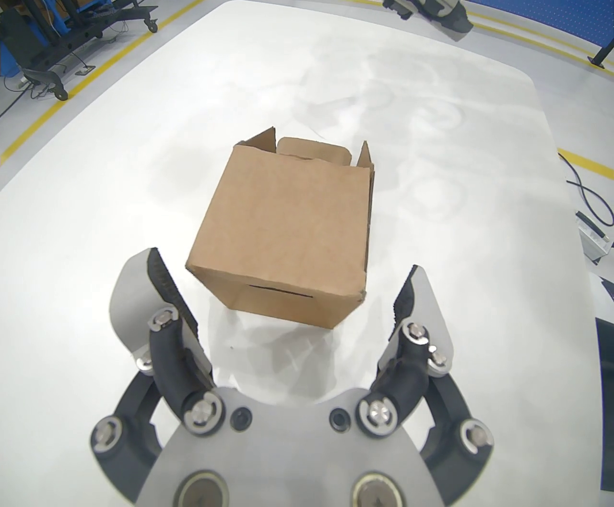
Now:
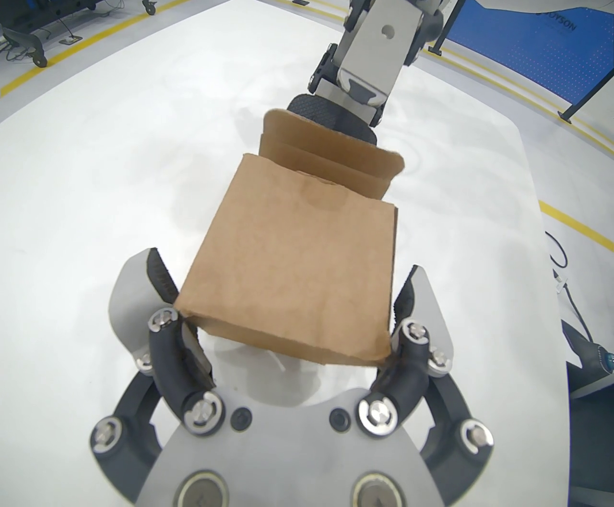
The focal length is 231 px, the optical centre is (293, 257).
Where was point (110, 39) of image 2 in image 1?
[120, 63]
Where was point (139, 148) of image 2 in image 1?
[152, 162]
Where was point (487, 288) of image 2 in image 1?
[504, 252]
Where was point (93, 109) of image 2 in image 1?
[109, 133]
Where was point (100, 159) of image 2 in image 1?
[120, 177]
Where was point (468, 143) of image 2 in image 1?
[477, 104]
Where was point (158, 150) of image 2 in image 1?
[168, 162]
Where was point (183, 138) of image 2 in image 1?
[189, 147]
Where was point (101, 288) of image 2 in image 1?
hidden
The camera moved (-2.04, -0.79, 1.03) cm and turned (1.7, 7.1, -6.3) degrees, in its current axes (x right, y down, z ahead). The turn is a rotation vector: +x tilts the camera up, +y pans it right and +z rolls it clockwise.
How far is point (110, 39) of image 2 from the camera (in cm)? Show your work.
Same point in image 1: (120, 63)
Lens distortion: too large to triangulate
Estimated depth ≈ 138.1 cm
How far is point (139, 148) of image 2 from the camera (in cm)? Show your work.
Same point in image 1: (152, 162)
Lens distortion: small
Corrected for the turn = (152, 162) rotated by (-1.7, -7.1, 6.3) degrees = (124, 145)
Shift in x = 124 − 139 = -15 px
Pixels from centre = 124 − 293 = -169 px
Depth = (focal length × move right − pixels from centre × move ahead) / shift = (231 × (-2.04) − (-169) × 1.03) / (-15) = (-471.24 − (-174.07)) / (-15) = -297.17 / (-15) = 19.8 cm
